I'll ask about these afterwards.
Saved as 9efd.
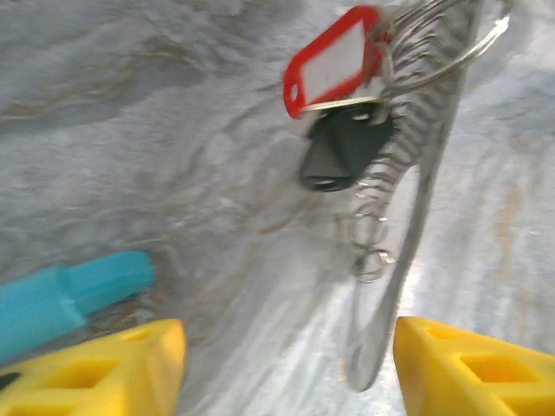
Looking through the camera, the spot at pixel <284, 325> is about 8 inches away.
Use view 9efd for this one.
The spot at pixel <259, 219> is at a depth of 8 inches.
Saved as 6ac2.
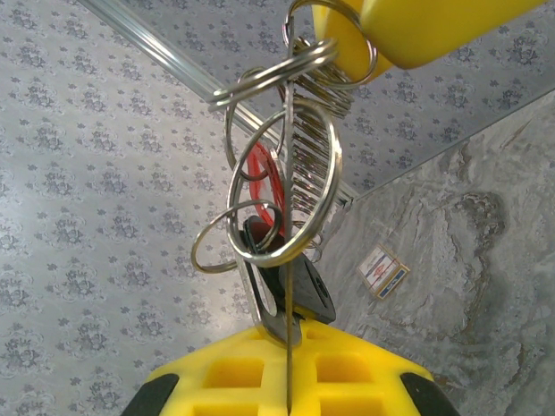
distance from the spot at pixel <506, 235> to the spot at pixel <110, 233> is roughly 23 inches
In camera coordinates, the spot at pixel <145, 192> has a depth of 26 inches.
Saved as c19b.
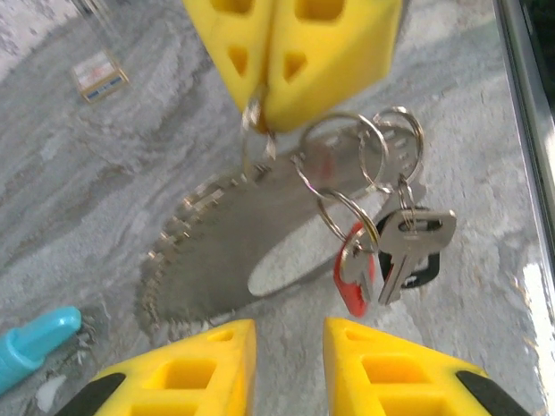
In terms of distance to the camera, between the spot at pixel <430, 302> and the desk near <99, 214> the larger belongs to the desk near <99, 214>.
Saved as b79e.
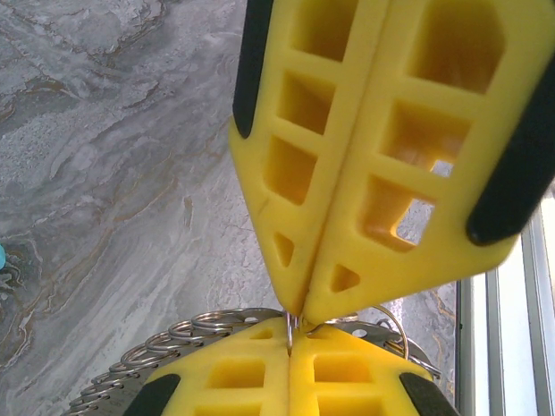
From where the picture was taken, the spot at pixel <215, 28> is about 14 inches away.
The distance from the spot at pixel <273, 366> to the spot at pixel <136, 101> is 11 inches.
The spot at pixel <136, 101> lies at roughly 12 inches from the camera.
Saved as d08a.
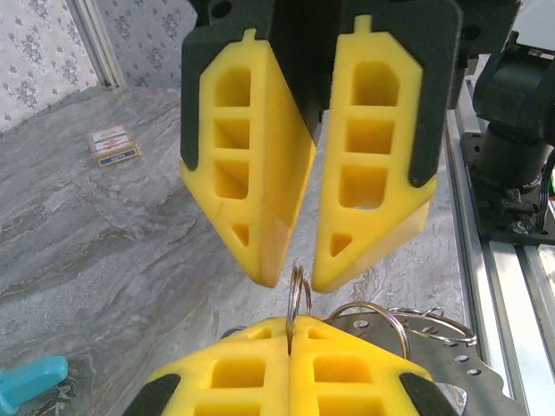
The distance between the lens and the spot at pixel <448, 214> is 14 inches.
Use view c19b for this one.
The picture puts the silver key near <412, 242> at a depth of 5 inches.
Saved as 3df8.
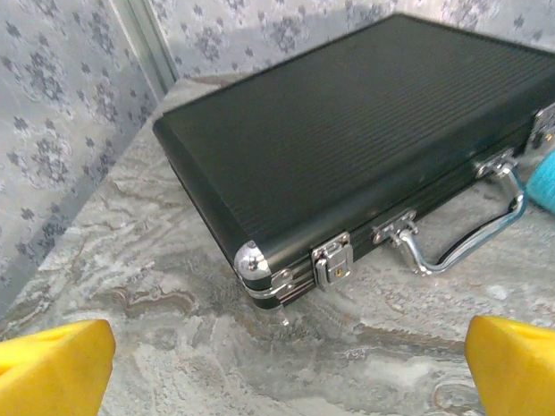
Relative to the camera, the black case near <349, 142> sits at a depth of 9 inches.
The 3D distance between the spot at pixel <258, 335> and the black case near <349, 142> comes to 6 inches.
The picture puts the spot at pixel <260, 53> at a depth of 20 inches.
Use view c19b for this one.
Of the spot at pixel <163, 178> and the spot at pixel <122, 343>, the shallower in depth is the spot at pixel <122, 343>.
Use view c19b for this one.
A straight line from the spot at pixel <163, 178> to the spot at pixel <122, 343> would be 6 inches long.
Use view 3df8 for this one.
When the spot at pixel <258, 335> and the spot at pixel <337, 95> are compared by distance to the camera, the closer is the spot at pixel <258, 335>.
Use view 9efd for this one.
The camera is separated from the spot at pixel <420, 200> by 9 inches.
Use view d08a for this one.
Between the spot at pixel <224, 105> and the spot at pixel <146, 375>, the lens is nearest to the spot at pixel <224, 105>.
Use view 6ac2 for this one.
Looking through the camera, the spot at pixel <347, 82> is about 3 inches away.
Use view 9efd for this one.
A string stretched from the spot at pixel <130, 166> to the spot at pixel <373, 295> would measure 7 inches.
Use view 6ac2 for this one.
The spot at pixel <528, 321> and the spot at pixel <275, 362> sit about 13 inches from each other.
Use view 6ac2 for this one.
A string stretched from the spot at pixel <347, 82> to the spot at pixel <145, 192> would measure 25 inches.
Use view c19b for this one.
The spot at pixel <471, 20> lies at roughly 13 inches from the camera.
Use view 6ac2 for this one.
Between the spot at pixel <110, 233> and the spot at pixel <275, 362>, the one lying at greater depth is the spot at pixel <110, 233>.
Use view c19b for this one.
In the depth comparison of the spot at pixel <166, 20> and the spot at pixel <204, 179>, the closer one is the spot at pixel <204, 179>.
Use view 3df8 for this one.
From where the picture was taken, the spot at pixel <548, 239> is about 9 inches away.
